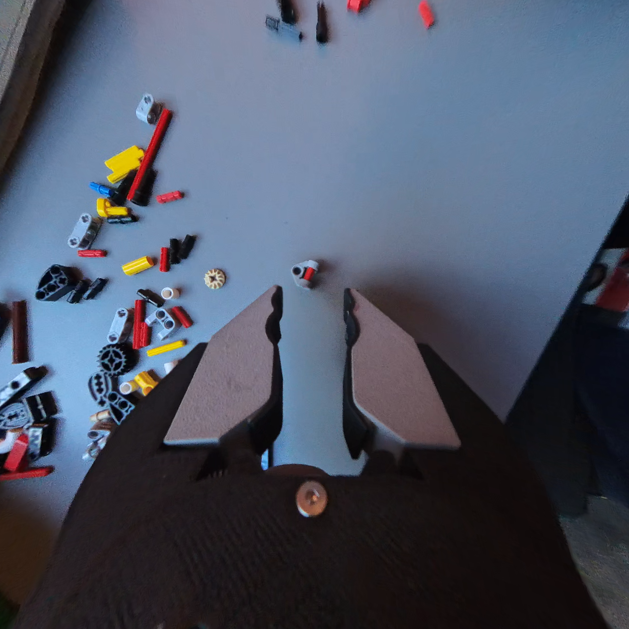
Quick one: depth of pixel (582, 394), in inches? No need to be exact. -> 10 inches
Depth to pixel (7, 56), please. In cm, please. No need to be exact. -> 15 centimeters
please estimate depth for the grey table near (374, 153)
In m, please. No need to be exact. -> 0.17 meters
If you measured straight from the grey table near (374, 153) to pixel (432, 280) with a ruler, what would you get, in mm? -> 91 millimeters
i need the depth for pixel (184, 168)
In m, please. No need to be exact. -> 0.17 meters
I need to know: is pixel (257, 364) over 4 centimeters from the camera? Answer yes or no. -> yes
